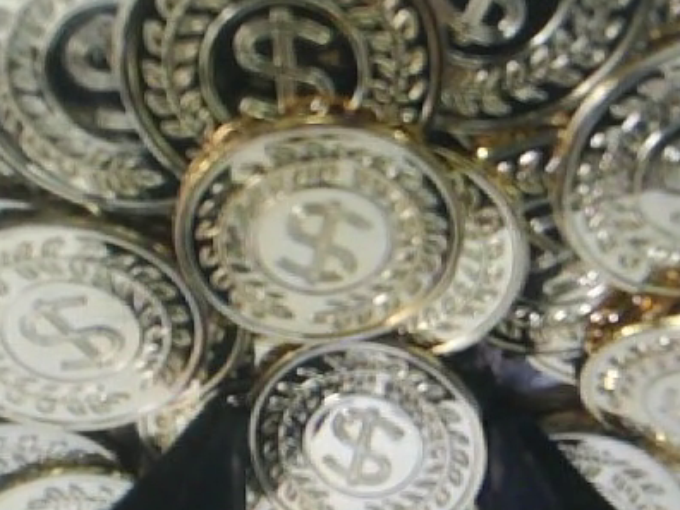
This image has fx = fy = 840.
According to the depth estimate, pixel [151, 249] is 4.1 in from the camera.
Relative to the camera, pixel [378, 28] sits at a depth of 3.5 in.
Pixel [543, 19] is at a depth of 3.5 in.
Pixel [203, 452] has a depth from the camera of 3.9 in.
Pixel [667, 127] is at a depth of 3.7 in.
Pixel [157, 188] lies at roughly 3.9 in from the camera.
